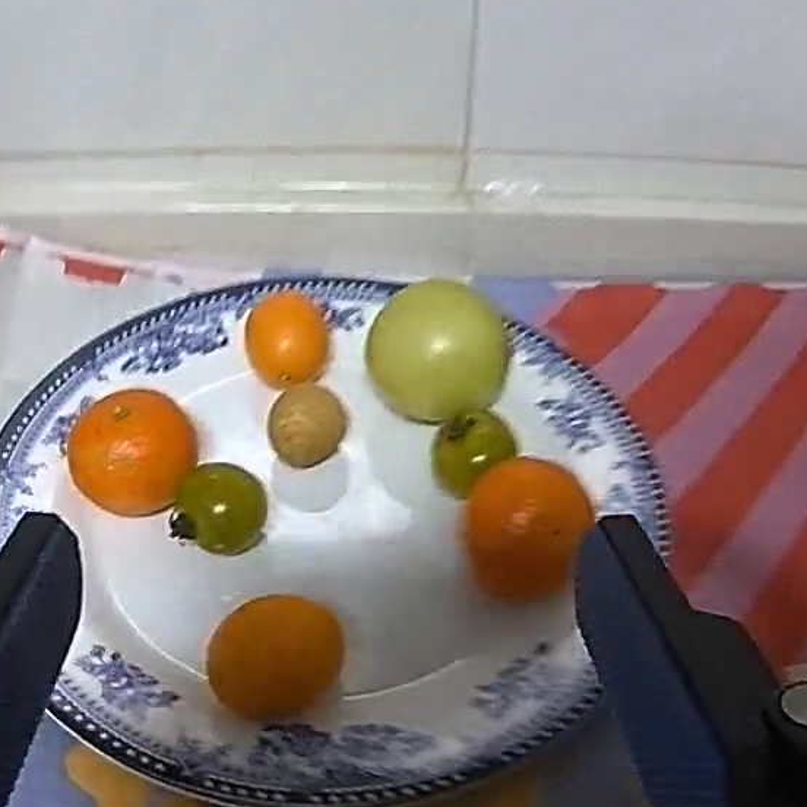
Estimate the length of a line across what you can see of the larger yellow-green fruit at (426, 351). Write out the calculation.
Real span ≈ 4.7 cm
Endpoints: (366, 351), (508, 351)
Apparent span = 508 - 366 = 142 px
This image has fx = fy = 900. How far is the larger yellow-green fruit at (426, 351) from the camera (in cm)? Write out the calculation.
Depth = focal length · real span / apparent span = 900 · 4.7 / 142 = 29.8 cm
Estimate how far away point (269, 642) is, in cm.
21.3
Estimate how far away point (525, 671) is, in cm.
22.4
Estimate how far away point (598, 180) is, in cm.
36.3
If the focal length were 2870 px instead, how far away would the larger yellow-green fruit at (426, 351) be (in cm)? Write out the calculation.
Depth = focal length · real span / apparent span = 2870 · 4.7 / 142 = 95.0 cm
